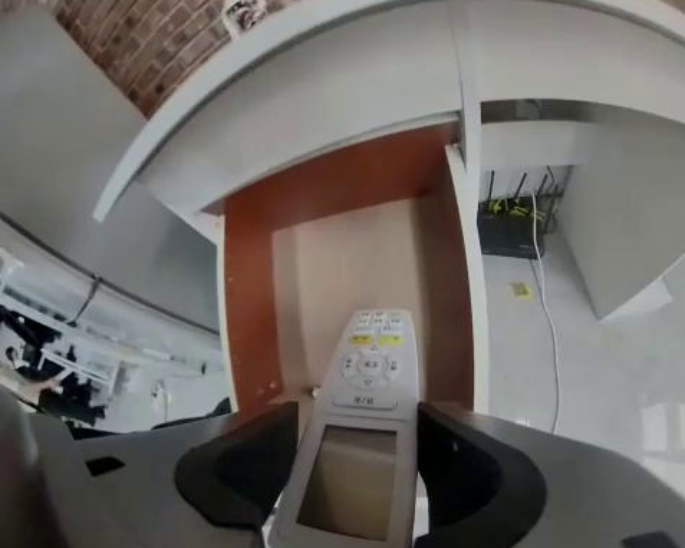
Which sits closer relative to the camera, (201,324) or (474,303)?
(474,303)

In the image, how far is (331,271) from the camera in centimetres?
30.0

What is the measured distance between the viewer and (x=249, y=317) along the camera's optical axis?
281 millimetres

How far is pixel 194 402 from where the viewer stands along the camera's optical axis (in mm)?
982

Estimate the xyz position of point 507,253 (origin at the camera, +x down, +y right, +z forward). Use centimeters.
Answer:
(-8.5, 56.3, 63.4)

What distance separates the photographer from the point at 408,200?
26.7 centimetres

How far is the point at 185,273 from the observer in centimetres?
57.0

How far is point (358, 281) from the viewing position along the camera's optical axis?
283 millimetres

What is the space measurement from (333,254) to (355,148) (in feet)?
0.495

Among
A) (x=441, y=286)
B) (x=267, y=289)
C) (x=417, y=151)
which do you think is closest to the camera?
(x=417, y=151)

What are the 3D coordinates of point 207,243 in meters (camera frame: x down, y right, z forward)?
(-0.110, -0.446, 0.664)

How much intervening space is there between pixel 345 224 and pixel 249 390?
0.855ft

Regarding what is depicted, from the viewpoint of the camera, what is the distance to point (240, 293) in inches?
10.85

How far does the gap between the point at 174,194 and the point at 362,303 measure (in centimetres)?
25.2

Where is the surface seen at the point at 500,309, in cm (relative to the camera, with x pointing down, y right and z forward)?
(10.1, 50.0, 58.3)

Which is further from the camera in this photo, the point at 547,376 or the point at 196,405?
the point at 196,405

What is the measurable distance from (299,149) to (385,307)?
0.196m

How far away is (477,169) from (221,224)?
0.954 feet

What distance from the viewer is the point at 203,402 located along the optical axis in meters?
0.970

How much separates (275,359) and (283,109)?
30.6 cm

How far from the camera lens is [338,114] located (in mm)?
137

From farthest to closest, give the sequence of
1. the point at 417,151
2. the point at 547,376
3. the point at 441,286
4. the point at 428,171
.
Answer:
the point at 547,376 → the point at 441,286 → the point at 428,171 → the point at 417,151

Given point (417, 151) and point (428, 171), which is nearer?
point (417, 151)
